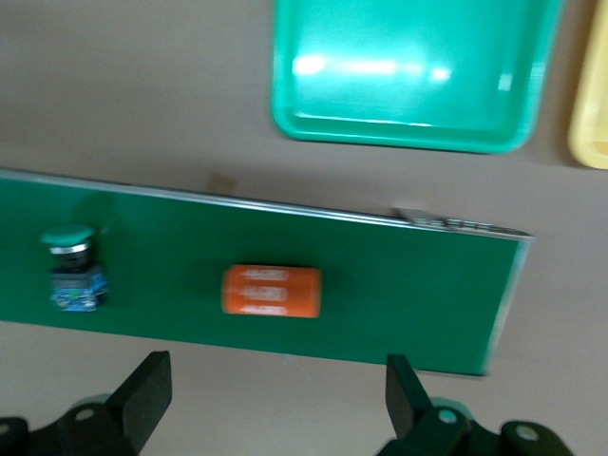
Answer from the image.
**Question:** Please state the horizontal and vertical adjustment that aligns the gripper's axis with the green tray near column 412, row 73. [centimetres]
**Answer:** You'd move 11.9 centimetres right and 19.0 centimetres up.

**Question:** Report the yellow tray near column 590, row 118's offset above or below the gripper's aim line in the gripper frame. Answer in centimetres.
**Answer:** It's 14.8 centimetres up.

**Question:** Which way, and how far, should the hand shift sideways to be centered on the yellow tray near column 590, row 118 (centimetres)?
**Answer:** Approximately 30.3 centimetres right.

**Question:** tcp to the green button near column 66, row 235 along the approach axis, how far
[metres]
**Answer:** 0.175 metres in the pointing direction.

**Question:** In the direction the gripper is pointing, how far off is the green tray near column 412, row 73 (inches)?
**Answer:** About 8.7 inches along the axis.

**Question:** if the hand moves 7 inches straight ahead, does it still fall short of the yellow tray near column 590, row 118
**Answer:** Yes.

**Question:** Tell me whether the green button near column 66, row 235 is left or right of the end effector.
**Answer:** Left, as far as I can tell.

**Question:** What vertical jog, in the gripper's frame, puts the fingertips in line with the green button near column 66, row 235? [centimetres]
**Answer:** It's 3.5 centimetres up in the gripper's frame.

